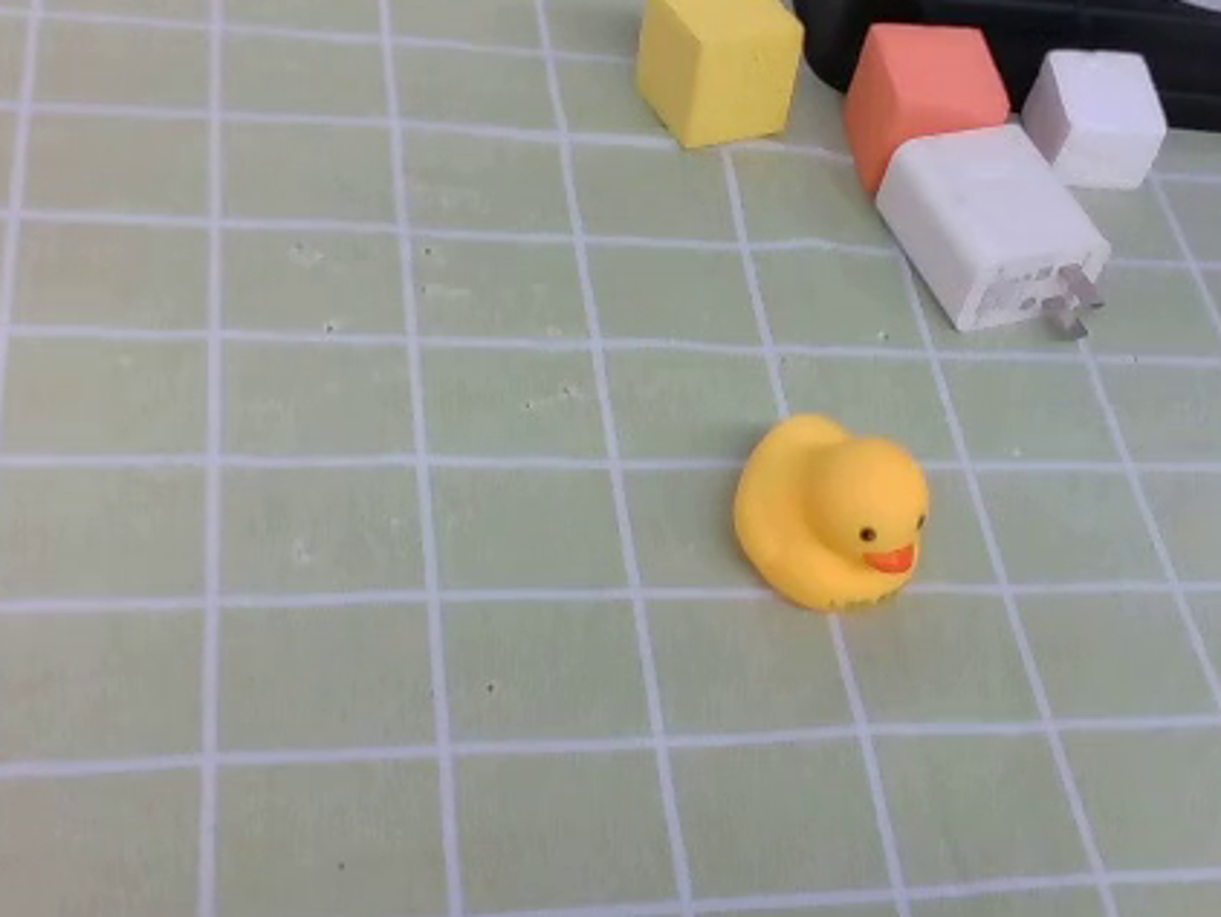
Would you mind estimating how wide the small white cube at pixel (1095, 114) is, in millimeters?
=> 43
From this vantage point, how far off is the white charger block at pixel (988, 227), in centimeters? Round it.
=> 49
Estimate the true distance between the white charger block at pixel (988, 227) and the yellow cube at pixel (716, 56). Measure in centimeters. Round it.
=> 9
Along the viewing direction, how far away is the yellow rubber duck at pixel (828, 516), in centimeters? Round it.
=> 40
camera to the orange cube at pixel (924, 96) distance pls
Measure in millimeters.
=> 507
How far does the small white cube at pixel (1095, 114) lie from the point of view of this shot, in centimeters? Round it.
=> 54
